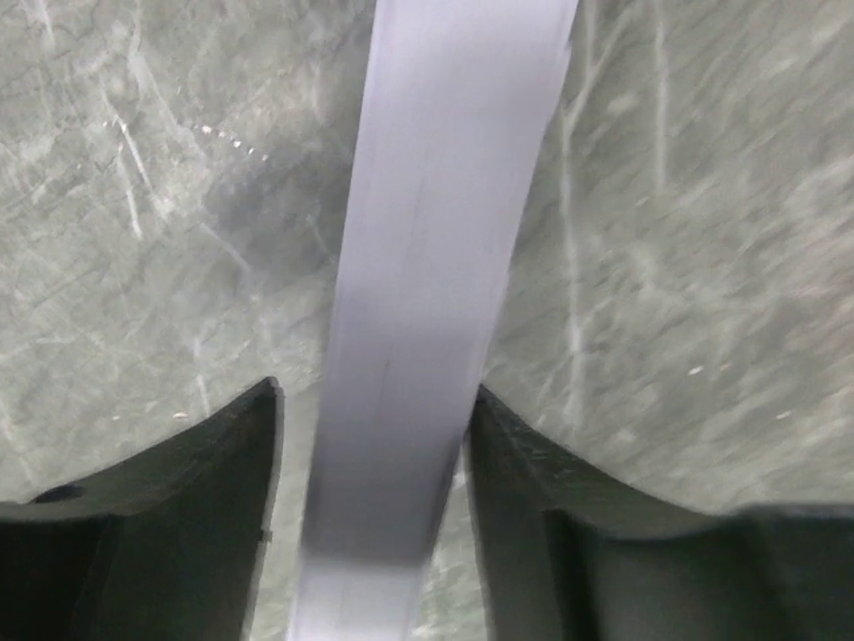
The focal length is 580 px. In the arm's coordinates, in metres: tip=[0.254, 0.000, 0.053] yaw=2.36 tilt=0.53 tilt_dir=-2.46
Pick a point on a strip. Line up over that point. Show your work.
Strip: at (467, 66)
Spot straight below the gripper: (373, 391)
Gap right in the picture ≈ 0.016 m
Gap up in the picture ≈ 0.075 m
Picture right, in the arm's axes = (cos(yaw), sin(yaw)) = (cos(2.36), sin(2.36)) = (-0.710, 0.704)
Picture up, in the arm's axes = (-sin(yaw), cos(yaw)) = (-0.704, -0.710)
Move = gap right × picture right + gap up × picture up = 0.016 × (-0.710, 0.704) + 0.075 × (-0.704, -0.710) = (-0.064, -0.042) m
New position = tip + move = (0.254, 0.000) + (-0.064, -0.042) = (0.190, -0.042) m
Distance to move = √((-0.064)² + (-0.042)²) = 0.077 m
Already lined up (within 0.02 m)? 0.077 ≥ 0.02, so no
